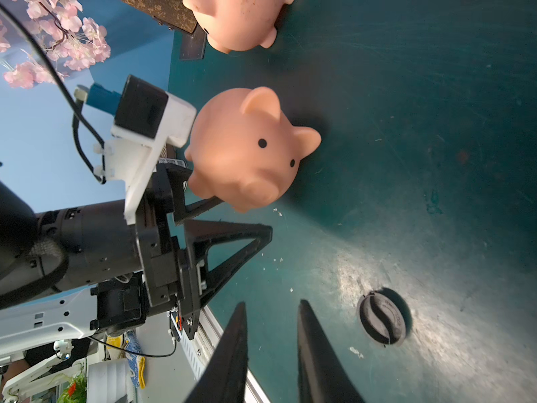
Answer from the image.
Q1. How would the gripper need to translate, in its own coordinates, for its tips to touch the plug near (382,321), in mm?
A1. To get to the plug near (382,321): 87 mm right, 74 mm down and 51 mm forward.

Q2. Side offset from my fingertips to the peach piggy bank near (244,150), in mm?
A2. Around 19 mm left.

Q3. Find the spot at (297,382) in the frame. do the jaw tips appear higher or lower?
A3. The jaw tips are higher in the frame.

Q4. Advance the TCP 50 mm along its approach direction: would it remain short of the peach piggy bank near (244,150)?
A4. Yes.

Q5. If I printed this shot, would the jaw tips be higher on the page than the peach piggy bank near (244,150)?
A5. No.

